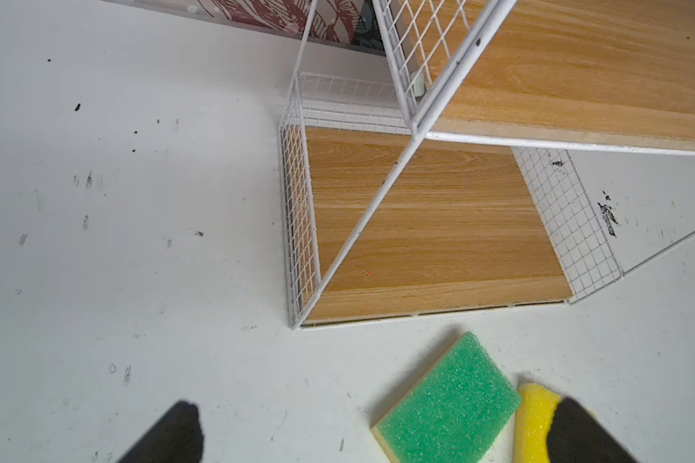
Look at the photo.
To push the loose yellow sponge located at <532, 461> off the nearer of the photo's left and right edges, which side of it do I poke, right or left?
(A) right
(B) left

B

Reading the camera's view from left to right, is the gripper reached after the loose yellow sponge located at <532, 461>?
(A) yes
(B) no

B

